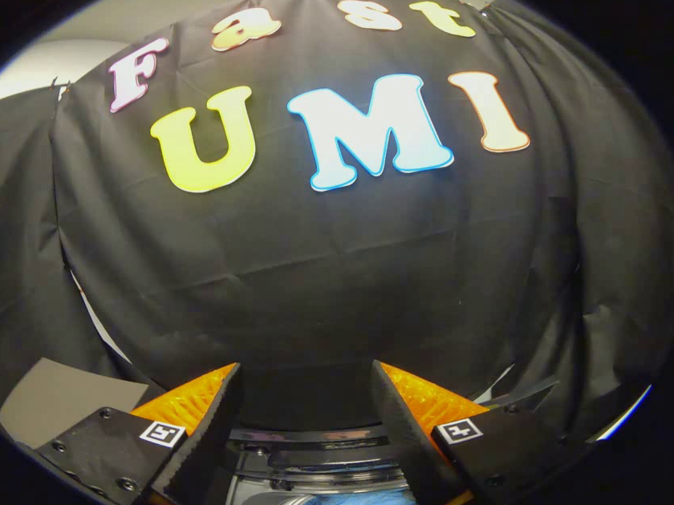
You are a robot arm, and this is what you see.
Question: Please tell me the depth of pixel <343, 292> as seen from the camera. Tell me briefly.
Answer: 699 millimetres.

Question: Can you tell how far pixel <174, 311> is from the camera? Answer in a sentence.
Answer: The camera is 693 millimetres from pixel <174, 311>.

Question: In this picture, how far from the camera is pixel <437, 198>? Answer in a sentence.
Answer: It's 611 millimetres away.

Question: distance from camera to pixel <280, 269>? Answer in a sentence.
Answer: It's 693 millimetres away.

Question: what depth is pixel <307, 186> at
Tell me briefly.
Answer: Depth: 634 millimetres.

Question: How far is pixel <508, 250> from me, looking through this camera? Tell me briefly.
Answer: Around 641 millimetres.

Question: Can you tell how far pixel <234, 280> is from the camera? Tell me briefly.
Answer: Roughly 700 millimetres from the viewpoint.

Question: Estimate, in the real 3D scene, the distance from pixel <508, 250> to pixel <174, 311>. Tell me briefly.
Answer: Approximately 1029 millimetres.

